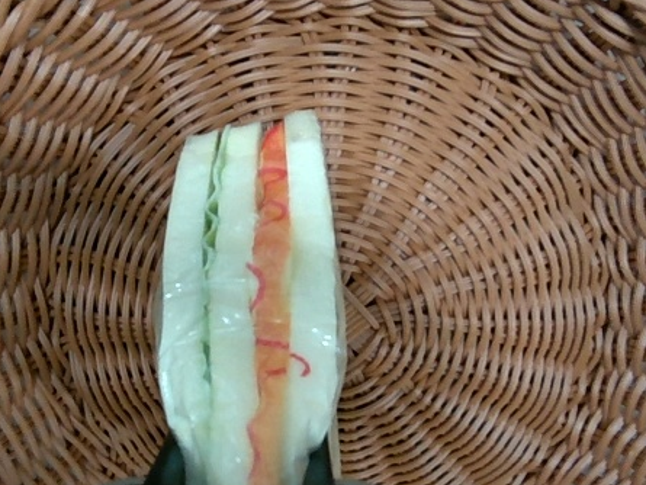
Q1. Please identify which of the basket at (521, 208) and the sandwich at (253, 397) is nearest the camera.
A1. sandwich

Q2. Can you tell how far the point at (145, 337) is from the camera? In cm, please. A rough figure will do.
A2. 22

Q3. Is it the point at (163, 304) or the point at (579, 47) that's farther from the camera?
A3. point at (579, 47)

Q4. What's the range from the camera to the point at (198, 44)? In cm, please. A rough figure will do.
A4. 20

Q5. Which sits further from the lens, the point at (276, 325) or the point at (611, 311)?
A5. point at (611, 311)

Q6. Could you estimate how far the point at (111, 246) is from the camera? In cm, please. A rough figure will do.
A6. 21

